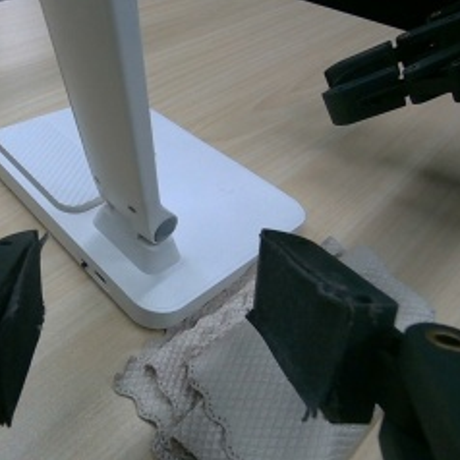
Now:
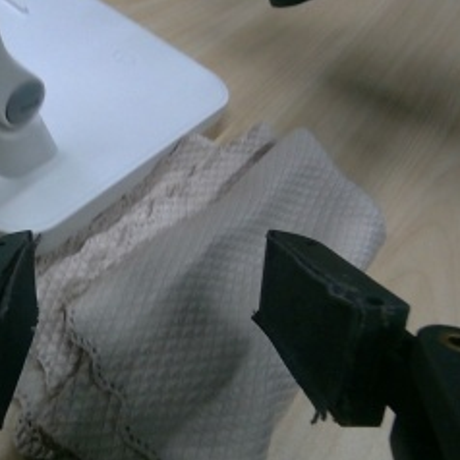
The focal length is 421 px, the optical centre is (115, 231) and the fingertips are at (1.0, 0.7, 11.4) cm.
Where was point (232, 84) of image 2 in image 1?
[309, 204]
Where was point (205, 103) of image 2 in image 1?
[286, 222]
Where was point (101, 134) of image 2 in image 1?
[210, 245]
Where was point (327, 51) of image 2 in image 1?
[393, 174]
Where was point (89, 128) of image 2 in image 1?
[202, 241]
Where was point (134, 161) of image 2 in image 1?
[234, 265]
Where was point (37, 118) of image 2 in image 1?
[170, 237]
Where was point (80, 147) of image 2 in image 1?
[196, 255]
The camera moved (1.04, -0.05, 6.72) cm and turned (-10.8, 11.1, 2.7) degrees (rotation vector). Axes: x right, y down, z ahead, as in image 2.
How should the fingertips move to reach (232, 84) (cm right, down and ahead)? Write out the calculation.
Match in image 1: (309, 204)
Lens distortion: small
Without the rotation = (309, 204) rotated by (10.8, -11.1, -2.7) degrees = (218, 120)
Disparity in y = 120 - 84 = 36 px
Pixels from centre = 120 - 231 = -111 px
Depth = (focal length · move down - pixels from centre · move ahead) / disparity = (421 · (-0.05) - (-111) · 6.72) / 36 = (-21.05 - (-745.92)) / 36 = 724.87 / 36 = 20.1 cm
Right of the camera = (x - centre x) · depth / focal length = (232 - 115) · 20.1 / 421 = 5.6 cm
Down from the camera = (y - centre y) · depth / focal length = (84 - 231) · 20.1 / 421 = -7.0 cm
From the fingertips = (right, down, depth) - fingertips = (5.6, -7.0, 20.1) - (1.0, 0.7, 11.4) = (4.6, -7.7, 8.7) cm
Is that point where the fingertips would close? no
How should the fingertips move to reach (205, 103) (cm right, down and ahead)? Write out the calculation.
Match in image 1: (286, 222)
Lens distortion: small
Without the rotation = (286, 222) rotated by (10.8, -11.1, -2.7) degrees = (197, 138)
Disparity in y = 138 - 103 = 35 px
Pixels from centre = 138 - 231 = -93 px
Depth = (focal length · move down - pixels from centre · move ahead) / disparity = (421 · (-0.05) - (-93) · 6.72) / 35 = (-21.05 - (-624.96)) / 35 = 603.91 / 35 = 17.3 cm
Right of the camera = (x - centre x) · depth / focal length = (205 - 115) · 17.3 / 421 = 3.7 cm
Down from the camera = (y - centre y) · depth / focal length = (103 - 231) · 17.3 / 421 = -5.3 cm
From the fingertips = (right, down, depth) - fingertips = (3.7, -5.3, 17.3) - (1.0, 0.7, 11.4) = (2.7, -6.0, 5.9) cm
Is that point where the fingertips would close? no
